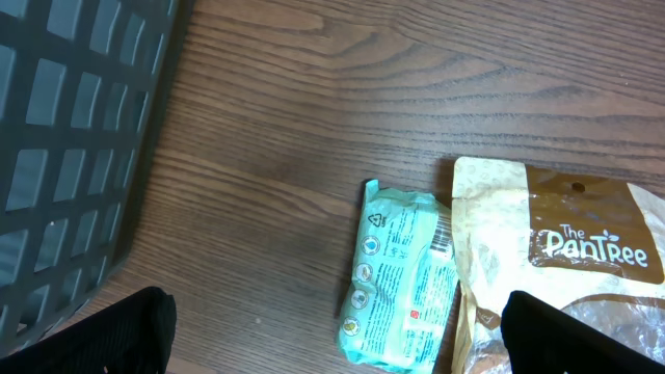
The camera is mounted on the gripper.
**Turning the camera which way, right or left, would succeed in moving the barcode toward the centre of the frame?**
Right.

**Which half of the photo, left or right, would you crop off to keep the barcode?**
Left.

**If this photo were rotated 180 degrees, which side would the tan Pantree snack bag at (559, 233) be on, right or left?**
Left.

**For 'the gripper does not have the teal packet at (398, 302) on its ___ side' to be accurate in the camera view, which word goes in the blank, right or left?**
Left.

